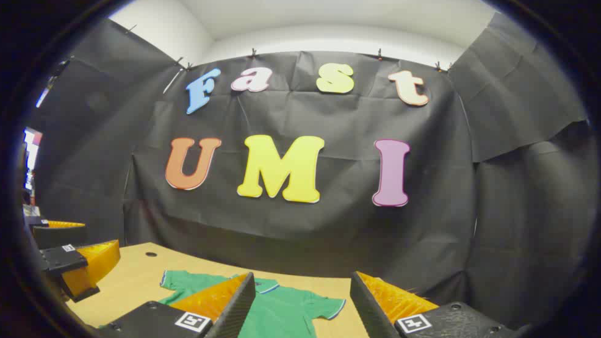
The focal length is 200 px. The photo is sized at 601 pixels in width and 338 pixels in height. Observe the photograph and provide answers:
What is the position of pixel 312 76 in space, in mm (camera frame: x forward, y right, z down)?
(950, 61, -573)

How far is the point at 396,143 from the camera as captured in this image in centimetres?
75.8

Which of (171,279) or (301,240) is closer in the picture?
(171,279)

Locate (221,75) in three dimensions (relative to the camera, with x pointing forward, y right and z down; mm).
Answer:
(1030, -493, -686)

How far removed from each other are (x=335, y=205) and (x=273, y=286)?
16.48 inches

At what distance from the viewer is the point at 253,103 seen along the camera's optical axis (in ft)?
3.062

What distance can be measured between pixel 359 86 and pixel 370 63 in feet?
0.853

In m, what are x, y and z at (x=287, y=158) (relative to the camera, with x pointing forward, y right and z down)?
(0.820, -0.056, -0.049)

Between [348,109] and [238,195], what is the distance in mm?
671

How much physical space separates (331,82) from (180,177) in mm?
930

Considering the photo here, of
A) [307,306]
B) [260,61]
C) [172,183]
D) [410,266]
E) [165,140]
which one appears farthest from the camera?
[260,61]

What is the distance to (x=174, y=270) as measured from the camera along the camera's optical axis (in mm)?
517

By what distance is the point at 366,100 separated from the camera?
34.70 inches

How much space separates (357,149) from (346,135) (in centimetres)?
8.8

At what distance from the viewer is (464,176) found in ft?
2.253

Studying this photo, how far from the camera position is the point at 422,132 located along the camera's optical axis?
2.521 feet

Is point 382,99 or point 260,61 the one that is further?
point 260,61

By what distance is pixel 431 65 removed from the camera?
917 mm

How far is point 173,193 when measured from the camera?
79.4 centimetres

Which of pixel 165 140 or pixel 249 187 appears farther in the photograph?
pixel 165 140

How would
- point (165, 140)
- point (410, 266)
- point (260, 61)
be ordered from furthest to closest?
point (260, 61), point (165, 140), point (410, 266)

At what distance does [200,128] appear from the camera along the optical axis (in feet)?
2.990
